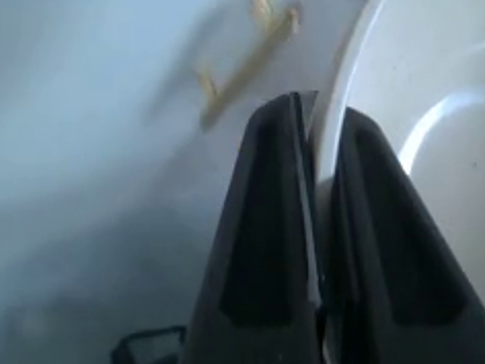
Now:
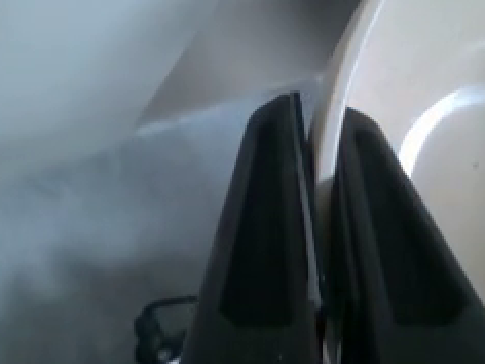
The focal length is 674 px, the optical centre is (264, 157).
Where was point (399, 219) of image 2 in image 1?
on the gripper
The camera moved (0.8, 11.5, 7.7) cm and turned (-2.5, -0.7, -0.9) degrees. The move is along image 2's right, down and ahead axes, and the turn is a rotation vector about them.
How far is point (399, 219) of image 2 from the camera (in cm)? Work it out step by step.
Match in image 1: it moves with the camera, so can't triangulate
Depth ≈ 9.1 cm
